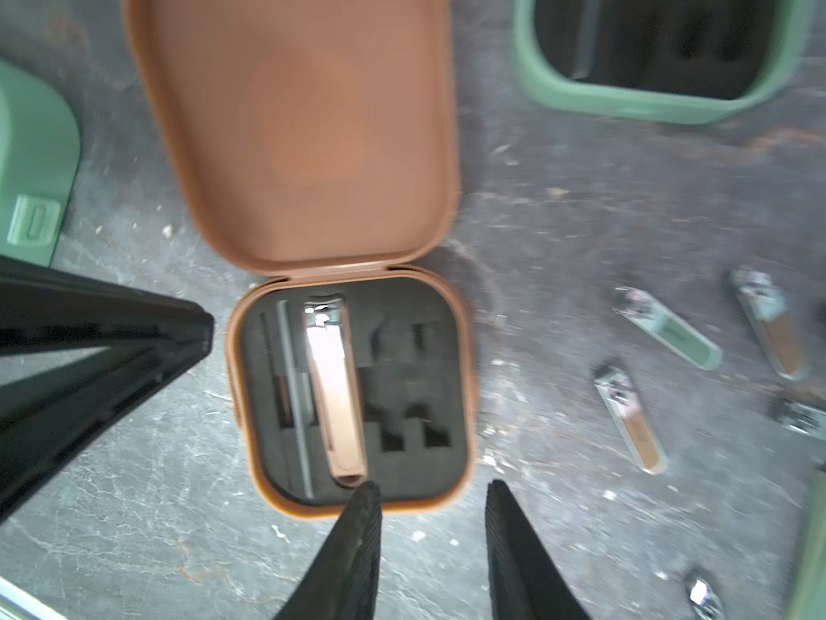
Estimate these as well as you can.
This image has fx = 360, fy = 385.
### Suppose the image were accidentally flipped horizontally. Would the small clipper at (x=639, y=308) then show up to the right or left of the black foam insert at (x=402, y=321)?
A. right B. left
B

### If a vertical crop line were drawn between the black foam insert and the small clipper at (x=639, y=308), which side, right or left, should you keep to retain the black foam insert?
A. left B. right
A

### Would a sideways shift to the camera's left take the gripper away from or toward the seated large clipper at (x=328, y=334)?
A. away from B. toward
B

